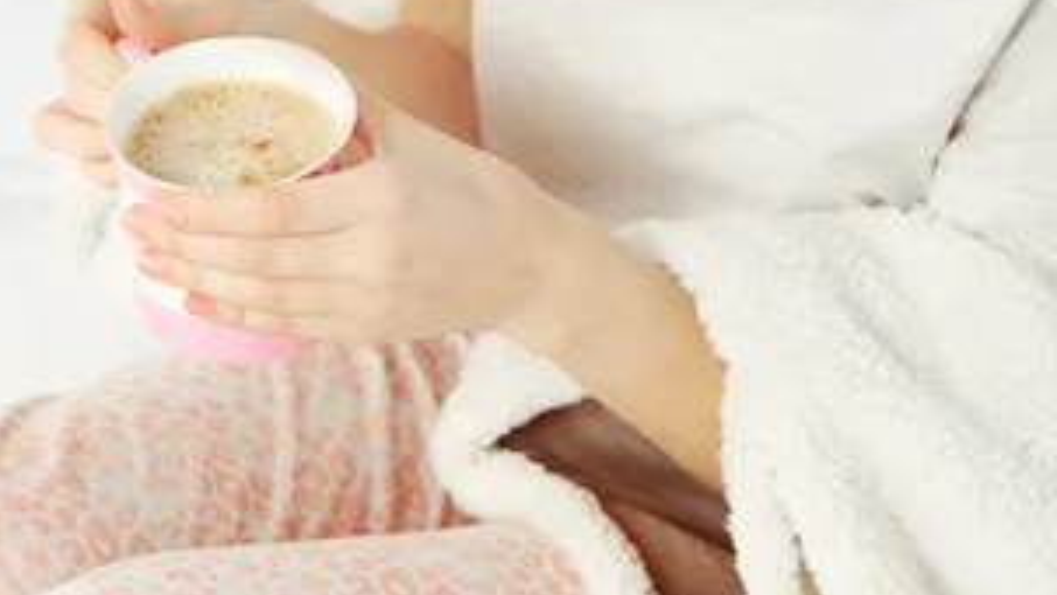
Estimate the pink mug's real width, not how big it looks in the image. Tell me briefly. -> Looks like 0.08 metres.
Longest side of the pink mug — how long? Tell me briefly. -> Roughly 0.11 metres at its longest.
